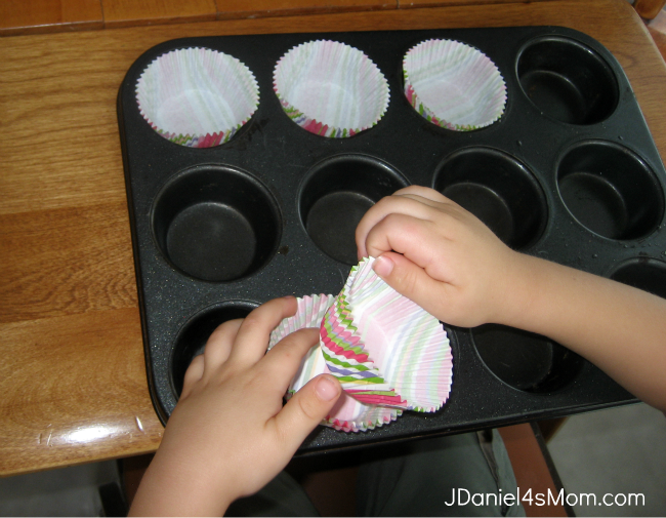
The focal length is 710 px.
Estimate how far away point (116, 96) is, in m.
0.401
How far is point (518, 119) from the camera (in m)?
0.436
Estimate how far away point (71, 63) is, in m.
0.401
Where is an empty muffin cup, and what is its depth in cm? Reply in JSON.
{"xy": [216, 223], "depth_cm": 42.5}
